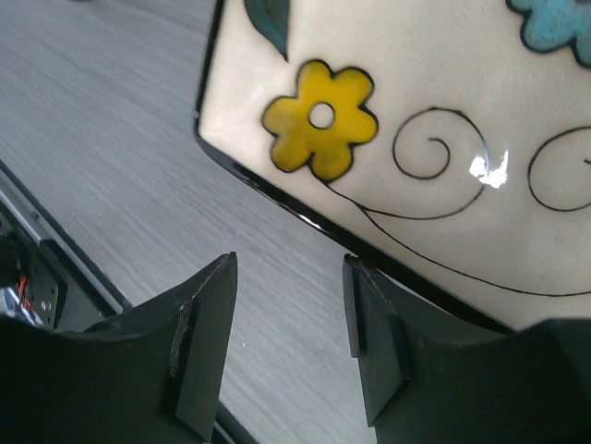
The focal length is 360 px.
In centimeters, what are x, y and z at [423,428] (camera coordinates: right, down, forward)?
(2.5, 4.0, 6.9)

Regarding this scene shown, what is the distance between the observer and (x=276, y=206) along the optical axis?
213 mm

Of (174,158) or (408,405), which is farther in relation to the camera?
(174,158)

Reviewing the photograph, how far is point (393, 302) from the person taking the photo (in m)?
0.095

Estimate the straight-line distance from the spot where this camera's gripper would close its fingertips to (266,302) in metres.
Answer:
0.085

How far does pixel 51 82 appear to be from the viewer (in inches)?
13.63

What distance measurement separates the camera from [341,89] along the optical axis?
0.448ft

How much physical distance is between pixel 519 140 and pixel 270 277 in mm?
152

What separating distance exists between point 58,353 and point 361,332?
0.095 metres

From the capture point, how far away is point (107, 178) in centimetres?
31.2

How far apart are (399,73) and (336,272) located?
106 mm

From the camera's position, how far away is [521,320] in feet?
0.396

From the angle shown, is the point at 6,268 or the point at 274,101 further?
the point at 6,268

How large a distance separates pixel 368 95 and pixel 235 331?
180 millimetres

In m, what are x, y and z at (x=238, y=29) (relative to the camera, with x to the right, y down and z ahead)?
(-0.024, -0.080, 0.150)

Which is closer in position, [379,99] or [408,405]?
[408,405]

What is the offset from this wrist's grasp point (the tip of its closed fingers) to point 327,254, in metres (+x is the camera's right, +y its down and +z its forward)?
(0.019, 0.000, 0.048)

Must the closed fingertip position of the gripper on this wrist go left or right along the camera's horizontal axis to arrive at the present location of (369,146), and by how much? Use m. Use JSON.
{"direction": "right", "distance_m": 0.030}

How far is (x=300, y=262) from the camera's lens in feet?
0.683

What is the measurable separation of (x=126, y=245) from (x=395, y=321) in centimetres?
28.0

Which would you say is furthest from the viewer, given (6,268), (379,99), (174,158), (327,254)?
(6,268)

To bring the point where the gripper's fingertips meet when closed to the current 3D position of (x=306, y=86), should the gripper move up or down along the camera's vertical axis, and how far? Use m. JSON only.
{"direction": "up", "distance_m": 0.071}

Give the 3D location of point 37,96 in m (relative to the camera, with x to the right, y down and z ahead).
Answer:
(-0.265, -0.128, 0.366)

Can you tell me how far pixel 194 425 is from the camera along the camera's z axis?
92 millimetres

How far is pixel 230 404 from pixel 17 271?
1.034ft

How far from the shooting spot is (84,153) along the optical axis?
328 millimetres

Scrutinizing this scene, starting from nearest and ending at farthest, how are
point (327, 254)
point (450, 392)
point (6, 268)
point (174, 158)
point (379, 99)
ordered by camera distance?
point (450, 392)
point (379, 99)
point (327, 254)
point (174, 158)
point (6, 268)
